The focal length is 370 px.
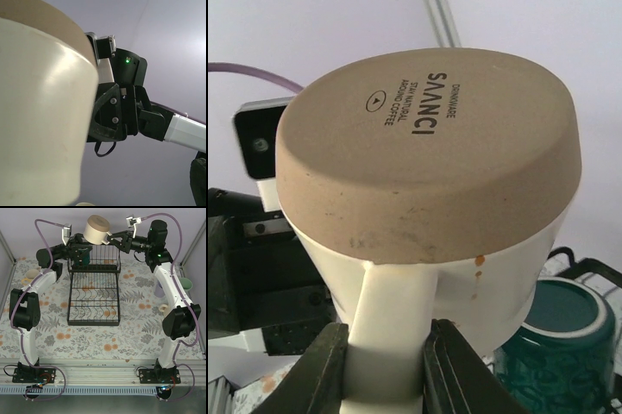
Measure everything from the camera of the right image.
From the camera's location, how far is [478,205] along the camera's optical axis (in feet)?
0.258

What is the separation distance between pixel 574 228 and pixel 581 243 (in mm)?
29

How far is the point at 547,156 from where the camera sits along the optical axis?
0.083 metres

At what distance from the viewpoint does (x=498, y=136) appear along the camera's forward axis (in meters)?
0.088

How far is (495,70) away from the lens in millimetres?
113

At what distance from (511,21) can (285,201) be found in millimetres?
552

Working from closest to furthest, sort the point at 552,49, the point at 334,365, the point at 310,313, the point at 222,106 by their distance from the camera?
1. the point at 334,365
2. the point at 310,313
3. the point at 552,49
4. the point at 222,106

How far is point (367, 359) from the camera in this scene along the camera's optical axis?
7.4 cm

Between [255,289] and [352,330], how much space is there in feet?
0.521

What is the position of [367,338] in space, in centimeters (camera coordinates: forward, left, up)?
(7.5, 1.0, -2.7)

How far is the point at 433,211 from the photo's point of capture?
3.04 inches

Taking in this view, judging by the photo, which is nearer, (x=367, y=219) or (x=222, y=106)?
(x=367, y=219)

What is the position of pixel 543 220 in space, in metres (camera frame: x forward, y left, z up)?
(0.087, -0.029, -0.003)

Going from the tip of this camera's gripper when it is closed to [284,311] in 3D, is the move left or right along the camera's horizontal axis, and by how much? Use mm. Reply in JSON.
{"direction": "left", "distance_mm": 70}

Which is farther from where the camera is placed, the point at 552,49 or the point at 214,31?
the point at 214,31

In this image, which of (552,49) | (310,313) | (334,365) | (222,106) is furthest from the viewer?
(222,106)

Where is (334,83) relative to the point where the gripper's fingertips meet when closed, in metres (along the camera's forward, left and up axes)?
(0.022, 0.019, 0.074)

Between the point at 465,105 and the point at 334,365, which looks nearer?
the point at 334,365

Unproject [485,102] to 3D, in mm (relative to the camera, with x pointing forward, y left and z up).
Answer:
(99, -18, 27)

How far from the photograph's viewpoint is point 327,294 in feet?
0.706

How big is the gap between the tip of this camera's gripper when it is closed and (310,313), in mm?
134

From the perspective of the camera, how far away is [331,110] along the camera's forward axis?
0.343 feet

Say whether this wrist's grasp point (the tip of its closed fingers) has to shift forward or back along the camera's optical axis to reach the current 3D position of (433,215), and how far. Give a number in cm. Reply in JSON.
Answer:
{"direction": "back", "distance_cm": 1.7}

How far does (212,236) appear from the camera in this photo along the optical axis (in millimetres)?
179

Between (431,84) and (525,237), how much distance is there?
0.053 metres

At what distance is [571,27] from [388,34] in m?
0.329

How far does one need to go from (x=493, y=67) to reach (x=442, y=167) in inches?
2.03
